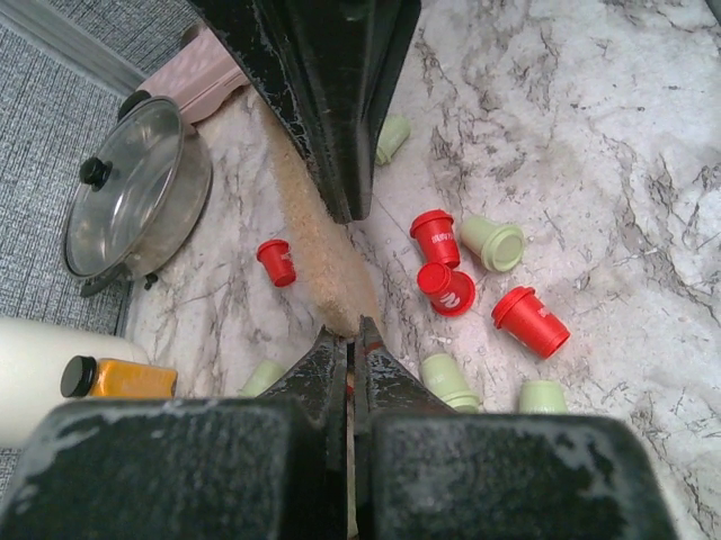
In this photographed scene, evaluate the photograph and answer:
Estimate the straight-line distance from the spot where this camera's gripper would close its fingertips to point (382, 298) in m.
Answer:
0.237

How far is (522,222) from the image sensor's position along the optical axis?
33.7 centimetres

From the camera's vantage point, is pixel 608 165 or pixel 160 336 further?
pixel 160 336

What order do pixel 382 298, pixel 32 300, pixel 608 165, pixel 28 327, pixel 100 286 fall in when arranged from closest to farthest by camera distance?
pixel 608 165, pixel 382 298, pixel 28 327, pixel 100 286, pixel 32 300

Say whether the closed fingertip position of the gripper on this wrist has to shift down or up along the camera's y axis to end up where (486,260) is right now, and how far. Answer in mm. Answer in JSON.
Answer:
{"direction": "up", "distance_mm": 26}

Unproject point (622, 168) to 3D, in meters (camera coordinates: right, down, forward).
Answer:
(0.185, -0.073, 0.308)

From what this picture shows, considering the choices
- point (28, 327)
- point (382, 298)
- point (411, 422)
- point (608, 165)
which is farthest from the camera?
point (28, 327)

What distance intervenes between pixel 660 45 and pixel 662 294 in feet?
0.628

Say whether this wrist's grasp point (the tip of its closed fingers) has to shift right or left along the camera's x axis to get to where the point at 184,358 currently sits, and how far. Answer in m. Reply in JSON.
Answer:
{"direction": "left", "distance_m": 0.200}

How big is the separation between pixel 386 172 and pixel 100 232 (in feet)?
1.558

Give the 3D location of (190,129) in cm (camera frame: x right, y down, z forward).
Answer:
(-22.4, -18.7, 57.9)

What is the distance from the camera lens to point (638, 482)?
0.031m

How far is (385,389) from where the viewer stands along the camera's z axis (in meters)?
0.085

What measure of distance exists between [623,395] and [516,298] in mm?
84

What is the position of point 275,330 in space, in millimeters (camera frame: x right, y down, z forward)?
(-86, 59, 447)

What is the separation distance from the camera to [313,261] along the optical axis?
0.124 meters

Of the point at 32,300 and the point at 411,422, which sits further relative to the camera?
the point at 32,300

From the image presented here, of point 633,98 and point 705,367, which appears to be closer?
point 705,367

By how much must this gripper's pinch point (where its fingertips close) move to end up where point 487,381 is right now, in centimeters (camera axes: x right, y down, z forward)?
(9.6, 6.0, 16.2)

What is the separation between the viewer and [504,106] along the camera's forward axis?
1.251 ft

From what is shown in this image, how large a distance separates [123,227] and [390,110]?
45.9 centimetres

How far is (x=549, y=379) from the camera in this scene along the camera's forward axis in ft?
0.949

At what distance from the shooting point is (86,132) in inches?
28.50

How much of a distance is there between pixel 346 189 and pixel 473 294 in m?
0.207

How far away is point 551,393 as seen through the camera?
26.4 centimetres

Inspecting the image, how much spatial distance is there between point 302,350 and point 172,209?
0.257 m

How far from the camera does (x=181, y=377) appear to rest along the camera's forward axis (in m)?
0.506
